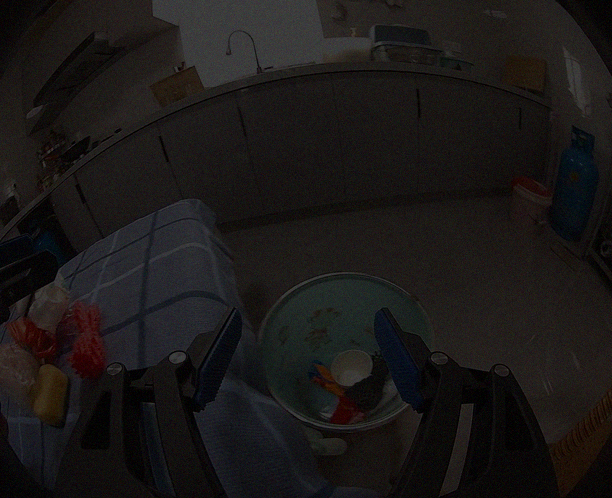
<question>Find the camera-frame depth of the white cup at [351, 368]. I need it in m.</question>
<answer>It's roughly 0.366 m from the lens.</answer>
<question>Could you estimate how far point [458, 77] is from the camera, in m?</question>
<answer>That's 0.742 m.</answer>
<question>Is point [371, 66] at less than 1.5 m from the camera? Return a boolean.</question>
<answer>True</answer>
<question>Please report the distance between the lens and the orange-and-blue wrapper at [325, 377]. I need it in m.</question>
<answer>About 0.385 m from the camera.</answer>
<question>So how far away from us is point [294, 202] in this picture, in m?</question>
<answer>The camera is 1.188 m from point [294, 202].</answer>
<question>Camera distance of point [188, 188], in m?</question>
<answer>Maybe 1.093 m.</answer>
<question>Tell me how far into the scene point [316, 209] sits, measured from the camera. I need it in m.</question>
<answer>Looks like 1.229 m.</answer>
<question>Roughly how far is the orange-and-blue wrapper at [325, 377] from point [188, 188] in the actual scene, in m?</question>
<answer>About 1.112 m.</answer>
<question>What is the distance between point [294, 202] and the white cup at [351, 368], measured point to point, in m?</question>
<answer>Roughly 0.947 m.</answer>
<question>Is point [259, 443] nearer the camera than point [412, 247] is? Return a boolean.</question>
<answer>True</answer>
